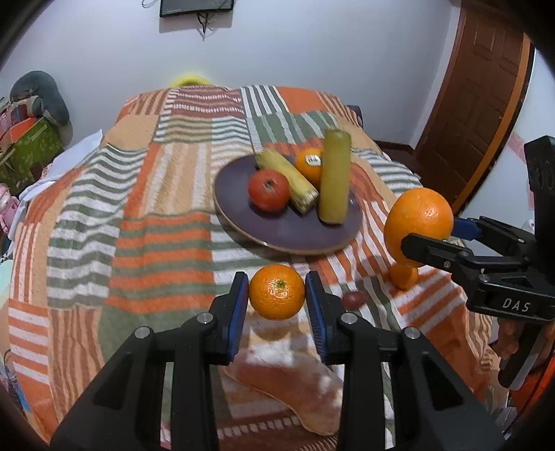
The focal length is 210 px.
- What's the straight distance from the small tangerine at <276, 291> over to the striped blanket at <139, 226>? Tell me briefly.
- 18.9 centimeters
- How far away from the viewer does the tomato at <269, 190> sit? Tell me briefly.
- About 22.5 centimeters.
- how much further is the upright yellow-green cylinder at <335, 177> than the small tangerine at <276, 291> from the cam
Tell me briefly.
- Around 12.7 centimeters, I think.
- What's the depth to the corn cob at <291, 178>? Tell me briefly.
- About 25.9 centimeters.
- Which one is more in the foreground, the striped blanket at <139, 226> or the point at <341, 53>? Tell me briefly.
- The striped blanket at <139, 226> sits closer.
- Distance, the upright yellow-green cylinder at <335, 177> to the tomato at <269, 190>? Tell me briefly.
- The distance is about 7.8 centimeters.
